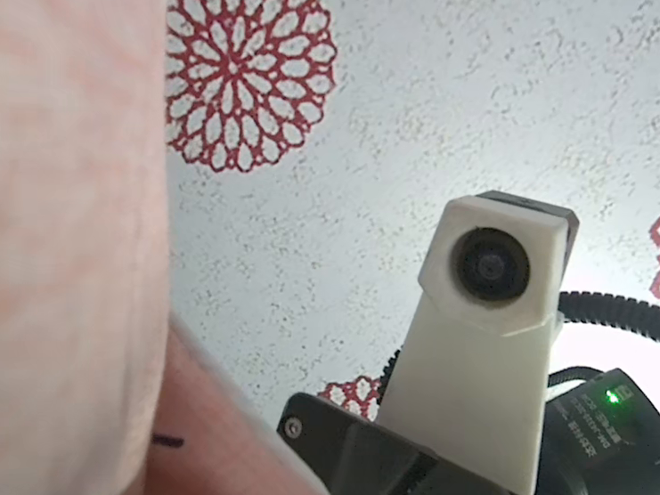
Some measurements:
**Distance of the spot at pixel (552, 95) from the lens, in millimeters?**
498 mm

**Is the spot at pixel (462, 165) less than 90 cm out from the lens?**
Yep

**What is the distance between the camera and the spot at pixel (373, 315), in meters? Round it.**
0.56 m

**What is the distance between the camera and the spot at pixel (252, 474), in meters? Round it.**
0.12 m

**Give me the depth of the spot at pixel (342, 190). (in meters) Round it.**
0.51 m

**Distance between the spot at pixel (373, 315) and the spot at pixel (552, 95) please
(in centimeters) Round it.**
23 cm

